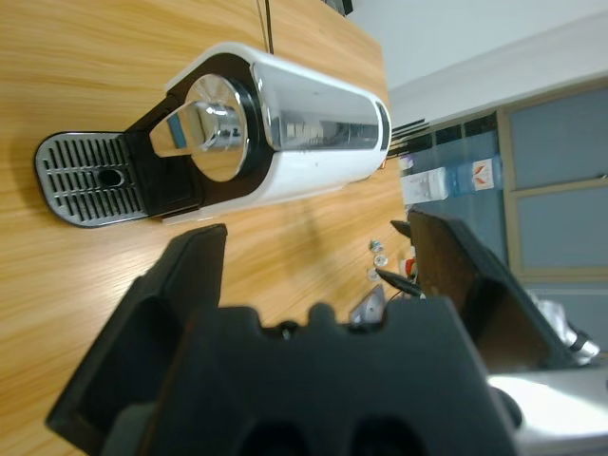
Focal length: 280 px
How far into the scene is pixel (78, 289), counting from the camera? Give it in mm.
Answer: 256
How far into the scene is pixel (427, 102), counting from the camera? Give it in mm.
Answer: 1828
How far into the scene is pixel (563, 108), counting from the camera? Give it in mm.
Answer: 1652
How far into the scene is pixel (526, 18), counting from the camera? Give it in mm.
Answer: 1425
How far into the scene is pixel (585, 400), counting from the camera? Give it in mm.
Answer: 45
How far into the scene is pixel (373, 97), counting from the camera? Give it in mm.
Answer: 289
